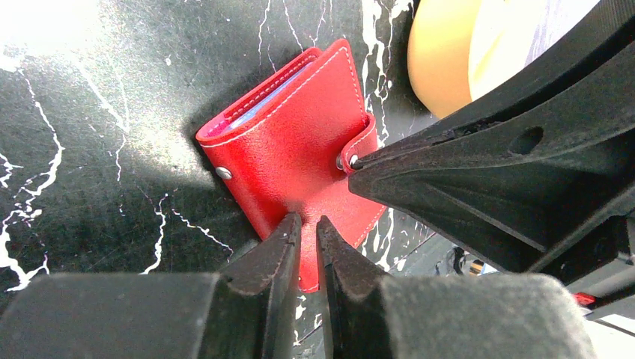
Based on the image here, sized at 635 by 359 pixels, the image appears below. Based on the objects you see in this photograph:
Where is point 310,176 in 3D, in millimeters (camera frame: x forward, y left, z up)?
(145, 1, 3)

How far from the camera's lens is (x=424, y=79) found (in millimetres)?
197

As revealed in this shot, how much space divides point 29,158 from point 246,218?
7.9 cm

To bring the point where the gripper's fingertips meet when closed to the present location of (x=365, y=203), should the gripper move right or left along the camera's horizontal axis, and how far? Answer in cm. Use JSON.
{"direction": "right", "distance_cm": 3.2}

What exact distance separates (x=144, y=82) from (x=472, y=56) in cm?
16.2

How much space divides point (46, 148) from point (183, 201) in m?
0.045

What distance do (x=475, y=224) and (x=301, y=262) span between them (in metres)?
0.082

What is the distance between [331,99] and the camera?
13.8 cm

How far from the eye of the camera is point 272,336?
0.209 ft

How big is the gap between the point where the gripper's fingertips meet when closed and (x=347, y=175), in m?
0.032

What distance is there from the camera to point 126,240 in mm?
112

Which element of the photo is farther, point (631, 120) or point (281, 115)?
point (281, 115)

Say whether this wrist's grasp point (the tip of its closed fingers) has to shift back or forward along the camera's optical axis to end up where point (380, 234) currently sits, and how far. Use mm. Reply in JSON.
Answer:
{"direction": "forward", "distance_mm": 87}

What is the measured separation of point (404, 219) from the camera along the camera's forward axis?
0.258 metres

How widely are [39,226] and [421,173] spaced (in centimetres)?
12.6

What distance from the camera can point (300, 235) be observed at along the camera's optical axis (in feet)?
0.471

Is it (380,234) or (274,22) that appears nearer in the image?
(274,22)

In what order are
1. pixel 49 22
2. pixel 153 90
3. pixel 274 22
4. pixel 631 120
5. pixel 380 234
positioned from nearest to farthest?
1. pixel 631 120
2. pixel 49 22
3. pixel 153 90
4. pixel 274 22
5. pixel 380 234

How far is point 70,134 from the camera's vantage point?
9.4 centimetres

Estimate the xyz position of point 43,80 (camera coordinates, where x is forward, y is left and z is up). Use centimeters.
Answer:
(8.6, 7.3, 2.8)

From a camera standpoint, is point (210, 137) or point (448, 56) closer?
point (210, 137)

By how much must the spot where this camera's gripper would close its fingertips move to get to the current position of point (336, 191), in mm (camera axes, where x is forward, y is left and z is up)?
(12, -15, 13)

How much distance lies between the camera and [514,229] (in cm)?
11.1

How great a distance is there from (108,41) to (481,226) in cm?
14.7

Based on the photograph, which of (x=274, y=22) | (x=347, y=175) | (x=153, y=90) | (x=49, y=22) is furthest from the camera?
(x=347, y=175)

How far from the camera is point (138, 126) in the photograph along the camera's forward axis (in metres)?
0.106

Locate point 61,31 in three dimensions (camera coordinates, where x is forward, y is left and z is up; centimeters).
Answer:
(8.7, 6.8, 4.1)
